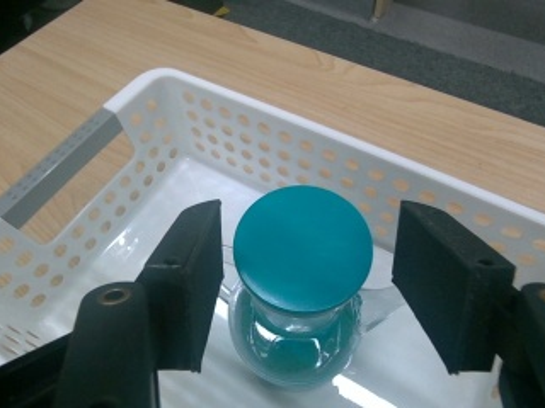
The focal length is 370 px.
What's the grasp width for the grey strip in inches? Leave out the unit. 0.6
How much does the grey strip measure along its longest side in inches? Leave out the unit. 3.1
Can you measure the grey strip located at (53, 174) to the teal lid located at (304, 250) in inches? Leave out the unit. 6.5
